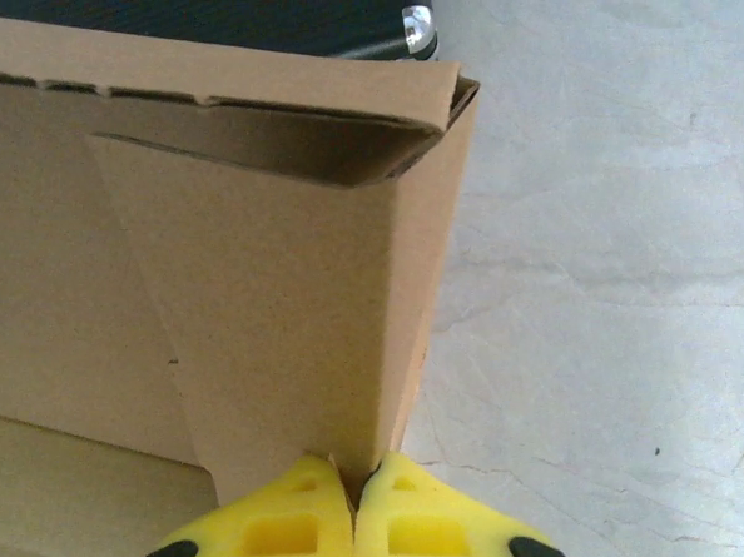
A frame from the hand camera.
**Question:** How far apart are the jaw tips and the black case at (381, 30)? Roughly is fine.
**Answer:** Roughly 23 cm

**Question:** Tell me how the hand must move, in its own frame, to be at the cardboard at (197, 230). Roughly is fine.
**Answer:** Left by 2 cm, then up by 5 cm, then back by 0 cm

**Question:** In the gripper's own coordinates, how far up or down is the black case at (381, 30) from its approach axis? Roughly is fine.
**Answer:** Up by 9 cm

